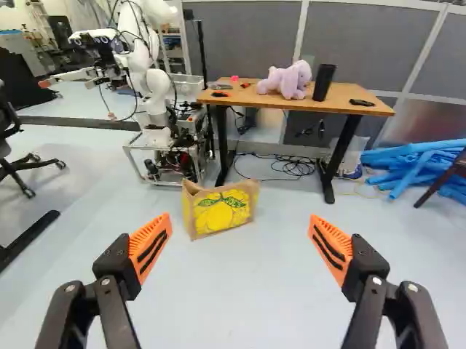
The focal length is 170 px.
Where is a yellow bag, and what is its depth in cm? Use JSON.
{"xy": [214, 210], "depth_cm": 107.8}
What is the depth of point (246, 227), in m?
1.168
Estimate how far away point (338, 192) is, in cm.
142.6
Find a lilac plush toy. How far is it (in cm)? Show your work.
Location: (288, 81)
Edge pixels: (263, 79), (310, 79)
Span in pixels = 310 - 263 = 47 px
Actual span: about 26.6 cm
Distance = focal length * actual span / span in pixels = 170 * 26.6 / 47 = 96.2 cm
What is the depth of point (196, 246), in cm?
106.5
